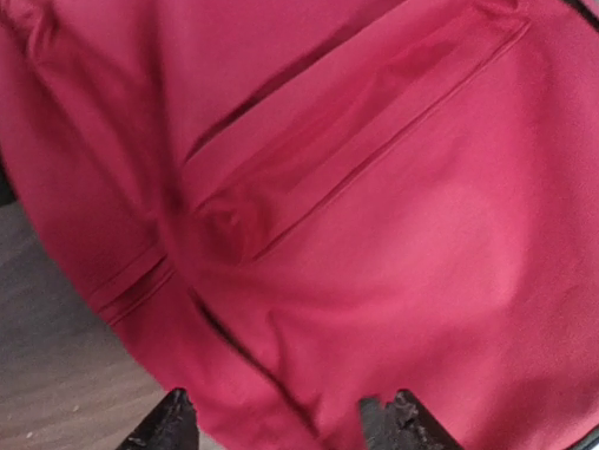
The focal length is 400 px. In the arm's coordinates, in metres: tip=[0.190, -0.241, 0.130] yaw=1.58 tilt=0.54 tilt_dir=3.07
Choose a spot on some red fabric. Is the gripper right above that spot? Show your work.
Red fabric: at (344, 142)
Spot straight below the gripper: (281, 341)
Gap right in the image: about 0.028 m
Gap up in the image: about 0.089 m
Image right, in the arm's axes = (cos(yaw), sin(yaw)) = (cos(1.58), sin(1.58)) = (-0.009, 1.000)
Image up, in the arm's axes = (-sin(yaw), cos(yaw)) = (-1.000, -0.009)
Move = gap right * image right + gap up * image up = 0.028 * (-0.009, 1.000) + 0.089 * (-1.000, -0.009) = (-0.089, 0.027) m
New position = tip + move = (0.190, -0.241) + (-0.089, 0.027) = (0.101, -0.214) m
Distance to move = sqrt((-0.089)^2 + 0.027^2) = 0.093 m
Lined up (within 0.02 m)? 0.093 >= 0.02, so no
